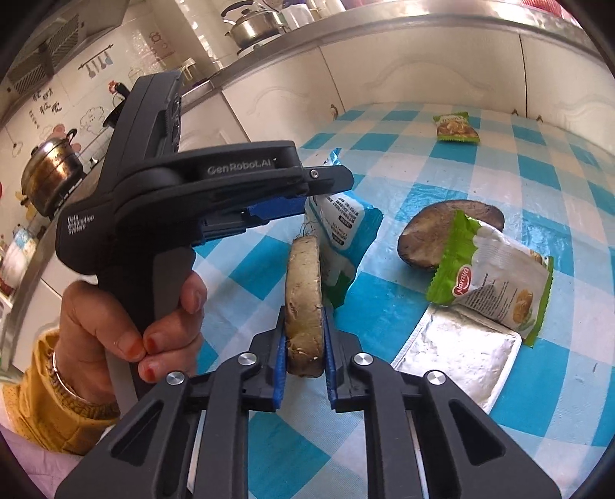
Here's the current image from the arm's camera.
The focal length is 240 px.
Judging by eye, the silver pouch at 457,357 is 9.9 cm from the camera.
Taking depth into account, the green snack packet at 457,129 and the silver pouch at 457,357 are 27.7 cm apart.
Along the camera's viewing axis, the green snack packet at 457,129 is 23.0 cm out.
The spot at pixel 318,313 lies at roughly 9.9 cm from the camera.
Relative to the camera, the spot at pixel 361,119 sits at a depth of 36.5 cm.
The photo places the green-and-white wrapper at 496,283 at a depth of 9.6 cm.
